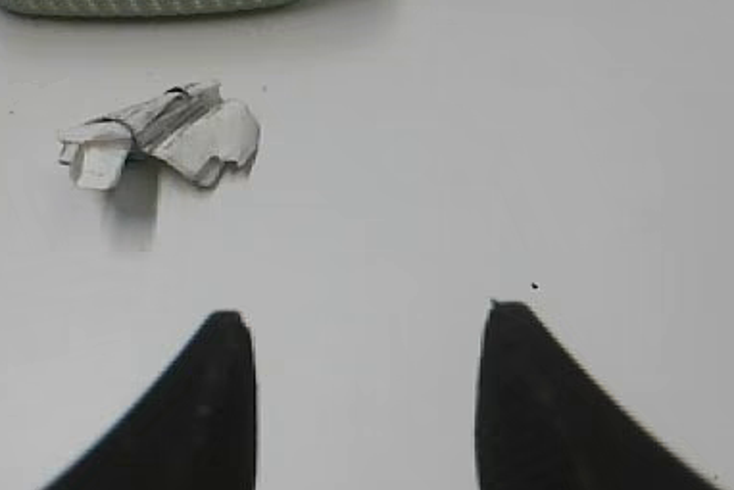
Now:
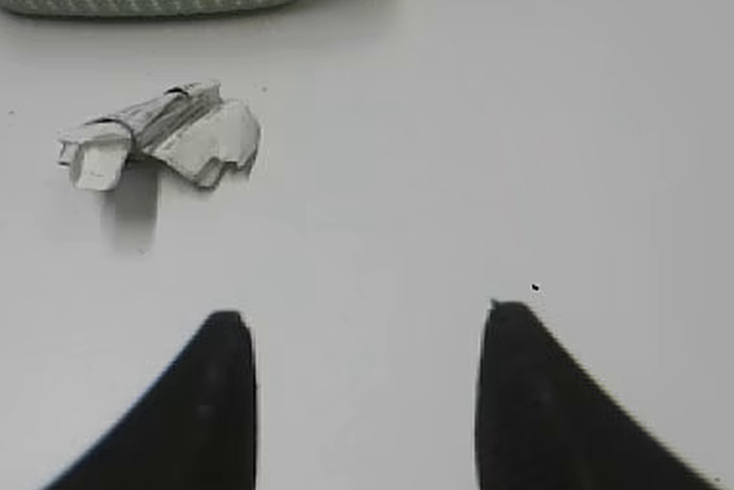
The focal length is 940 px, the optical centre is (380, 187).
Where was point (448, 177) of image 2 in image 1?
[447, 177]
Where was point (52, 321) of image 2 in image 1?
[52, 320]
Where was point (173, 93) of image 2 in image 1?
[173, 92]
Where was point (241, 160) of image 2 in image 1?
[240, 159]
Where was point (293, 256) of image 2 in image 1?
[292, 255]
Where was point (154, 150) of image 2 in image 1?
[154, 150]
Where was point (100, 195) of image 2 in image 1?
[101, 194]
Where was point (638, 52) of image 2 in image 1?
[637, 53]
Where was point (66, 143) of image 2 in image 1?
[66, 142]
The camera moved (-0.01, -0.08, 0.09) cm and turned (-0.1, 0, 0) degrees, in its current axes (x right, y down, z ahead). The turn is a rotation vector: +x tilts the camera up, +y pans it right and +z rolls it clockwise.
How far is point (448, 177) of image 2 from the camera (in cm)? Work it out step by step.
Match in image 1: (447, 177)
Lens distortion: small
Without the rotation = (447, 177) rotated by (0.1, 0, 0) degrees = (447, 175)
Parallax in y = 175 − 177 = -2 px, too small to triangulate
Depth by eye ≈ 42.7 cm
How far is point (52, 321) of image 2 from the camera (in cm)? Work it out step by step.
Match in image 1: (52, 320)
Lens distortion: small
Without the rotation = (52, 320) rotated by (0.1, 0, 0) degrees = (52, 318)
Parallax in y = 318 − 321 = -3 px, too small to triangulate
Depth by eye ≈ 38.3 cm
